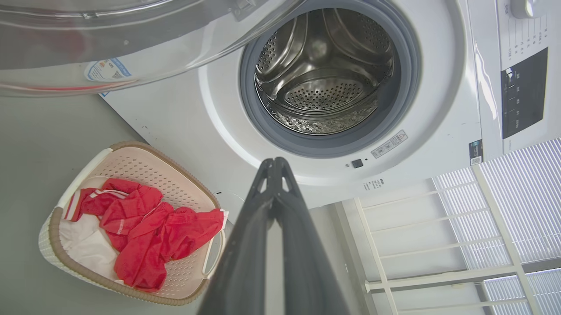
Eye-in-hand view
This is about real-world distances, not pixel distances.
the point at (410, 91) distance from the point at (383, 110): 6.2cm.
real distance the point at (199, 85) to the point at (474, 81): 52.2cm.
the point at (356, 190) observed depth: 55.6cm.
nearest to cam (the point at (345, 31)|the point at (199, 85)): The point at (199, 85).
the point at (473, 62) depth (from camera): 35.5cm.
